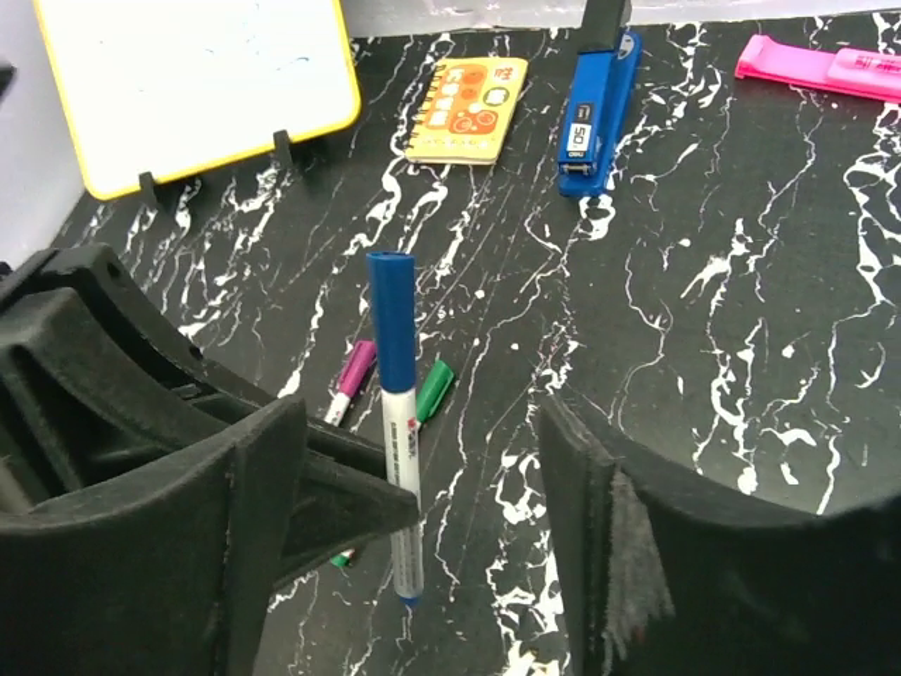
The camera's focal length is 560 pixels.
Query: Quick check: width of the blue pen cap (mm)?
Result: The blue pen cap is approximately 10 mm in width.
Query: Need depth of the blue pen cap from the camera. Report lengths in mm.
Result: From where the picture was taken, the blue pen cap is about 141 mm away.
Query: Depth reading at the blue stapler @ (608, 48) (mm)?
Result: The blue stapler @ (608, 48) appears at a camera distance of 368 mm.
